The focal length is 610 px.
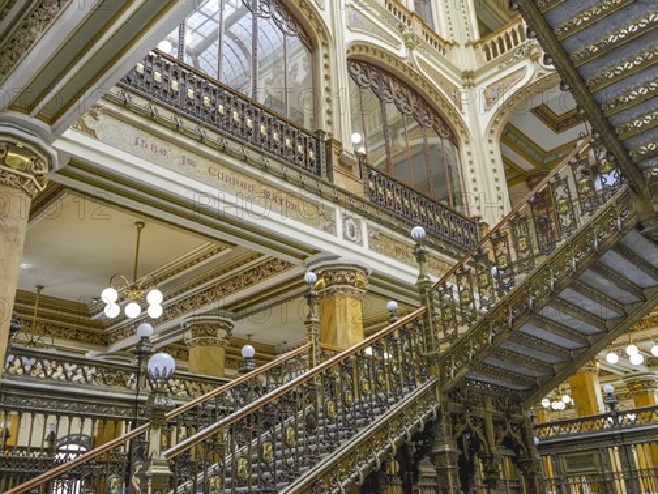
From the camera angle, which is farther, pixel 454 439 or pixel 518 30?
pixel 518 30

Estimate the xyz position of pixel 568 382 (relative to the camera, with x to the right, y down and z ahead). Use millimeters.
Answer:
(5478, 3091, 14045)

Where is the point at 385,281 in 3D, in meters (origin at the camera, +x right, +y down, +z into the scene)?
(0.87, 0.53, 9.41)

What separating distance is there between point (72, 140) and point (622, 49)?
185 inches

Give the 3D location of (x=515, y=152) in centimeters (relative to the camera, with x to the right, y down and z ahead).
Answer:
(457, -233, 1501)

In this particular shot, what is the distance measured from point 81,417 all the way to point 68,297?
5498 millimetres

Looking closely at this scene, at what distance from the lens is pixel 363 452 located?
15.1ft

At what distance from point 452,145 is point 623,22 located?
364 inches

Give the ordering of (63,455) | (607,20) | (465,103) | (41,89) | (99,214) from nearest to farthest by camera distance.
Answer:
(607,20)
(41,89)
(63,455)
(99,214)
(465,103)

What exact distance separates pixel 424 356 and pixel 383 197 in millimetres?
4542

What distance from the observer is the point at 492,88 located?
42.9 ft

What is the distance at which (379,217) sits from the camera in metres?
9.25

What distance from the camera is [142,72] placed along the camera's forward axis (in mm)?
6789

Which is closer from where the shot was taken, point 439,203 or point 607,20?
point 607,20

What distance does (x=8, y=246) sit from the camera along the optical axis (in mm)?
4881

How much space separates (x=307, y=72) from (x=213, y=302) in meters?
4.29

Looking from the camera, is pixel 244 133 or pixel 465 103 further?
pixel 465 103

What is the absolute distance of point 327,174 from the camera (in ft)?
28.8

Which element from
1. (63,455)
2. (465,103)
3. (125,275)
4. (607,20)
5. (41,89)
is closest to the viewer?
(607,20)

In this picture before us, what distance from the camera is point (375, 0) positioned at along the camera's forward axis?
11582 mm

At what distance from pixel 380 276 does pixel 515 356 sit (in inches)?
147

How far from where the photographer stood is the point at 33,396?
628 cm

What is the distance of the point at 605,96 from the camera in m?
3.91
